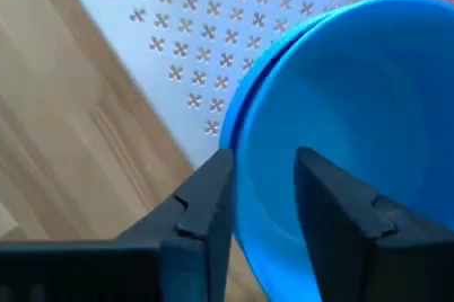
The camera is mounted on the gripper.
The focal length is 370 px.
How far must you still advance to be level with the blue bowls at (395, 122)?
[A] 34 millimetres
[B] 66 millimetres
B
Would a move to the left bring the gripper in line with the blue bowls at (395, 122)?
[A] No
[B] Yes
A
